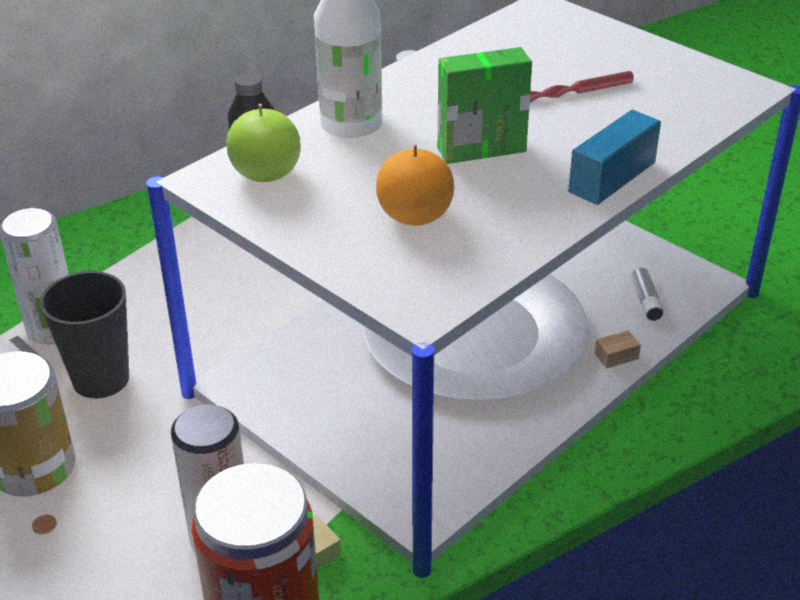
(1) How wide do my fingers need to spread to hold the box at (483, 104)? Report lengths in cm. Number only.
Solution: 8
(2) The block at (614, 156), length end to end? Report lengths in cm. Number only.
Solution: 10
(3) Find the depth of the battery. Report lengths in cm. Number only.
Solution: 124
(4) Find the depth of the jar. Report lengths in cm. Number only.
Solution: 85
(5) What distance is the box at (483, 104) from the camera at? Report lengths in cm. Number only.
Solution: 101
